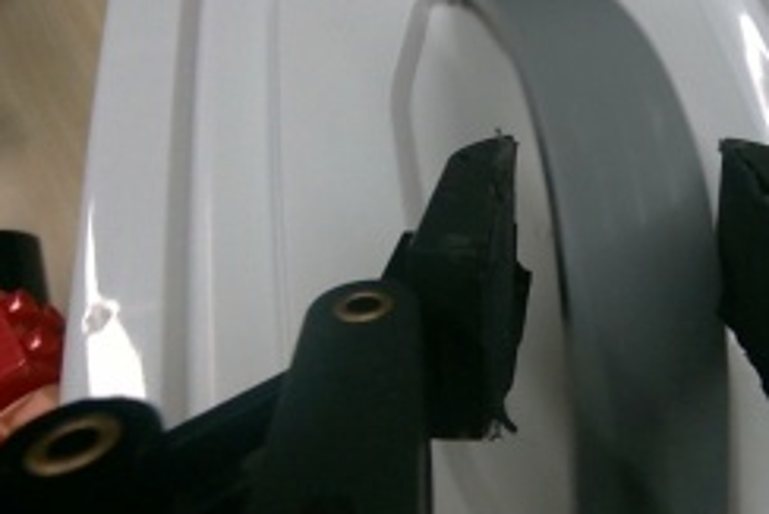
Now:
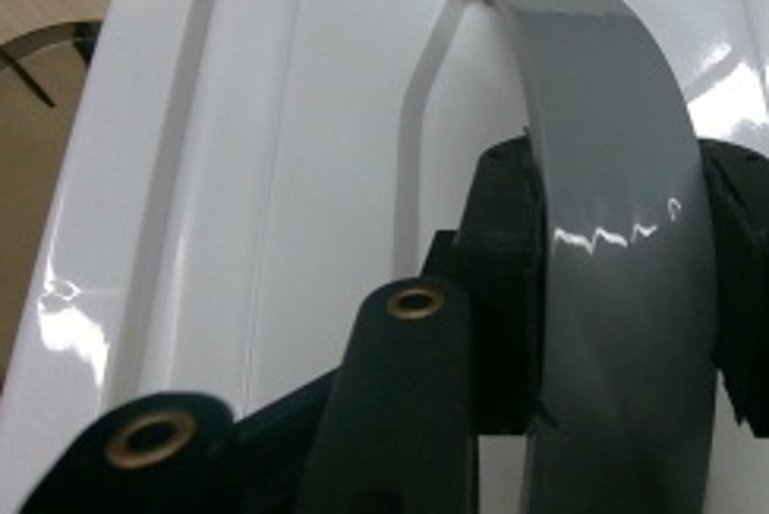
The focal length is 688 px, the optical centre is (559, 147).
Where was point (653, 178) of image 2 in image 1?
moved
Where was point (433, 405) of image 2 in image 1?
on the gripper
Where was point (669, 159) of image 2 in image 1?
moved
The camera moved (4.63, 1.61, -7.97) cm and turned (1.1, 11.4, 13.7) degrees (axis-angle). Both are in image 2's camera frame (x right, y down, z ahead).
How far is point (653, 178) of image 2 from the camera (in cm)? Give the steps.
In image 1: it moved, so can't triangulate
Depth ≈ 9.1 cm
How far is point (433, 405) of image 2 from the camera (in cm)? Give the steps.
In image 1: it moves with the camera, so can't triangulate
Depth ≈ 5.7 cm
